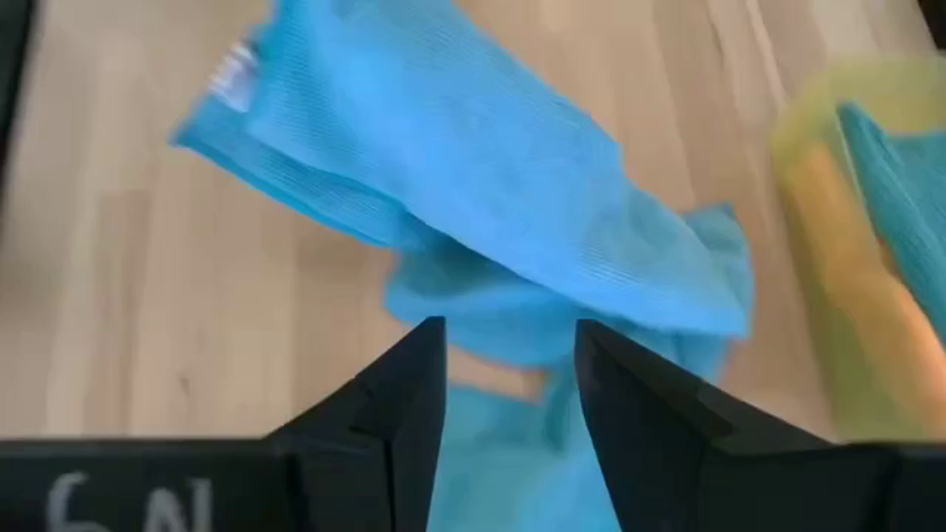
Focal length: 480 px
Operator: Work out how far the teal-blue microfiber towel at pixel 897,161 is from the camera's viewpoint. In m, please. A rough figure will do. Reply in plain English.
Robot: Somewhere near 0.31 metres.
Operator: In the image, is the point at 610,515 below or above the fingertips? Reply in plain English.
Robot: In the image, the point at 610,515 is below the fingertips.
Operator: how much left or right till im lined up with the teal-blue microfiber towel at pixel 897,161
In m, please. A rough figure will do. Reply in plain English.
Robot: My estimate is 0.27 metres to the right.
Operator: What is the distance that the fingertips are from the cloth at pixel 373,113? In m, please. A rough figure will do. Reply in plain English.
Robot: Distance is 0.11 metres.
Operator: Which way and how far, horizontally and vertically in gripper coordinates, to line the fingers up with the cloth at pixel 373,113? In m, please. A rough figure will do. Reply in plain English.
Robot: Shift 0.05 metres to the left and 0.05 metres up.
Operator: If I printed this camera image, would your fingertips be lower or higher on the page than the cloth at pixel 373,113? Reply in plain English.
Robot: In the camera image, the fingertips appear lower than the cloth at pixel 373,113.
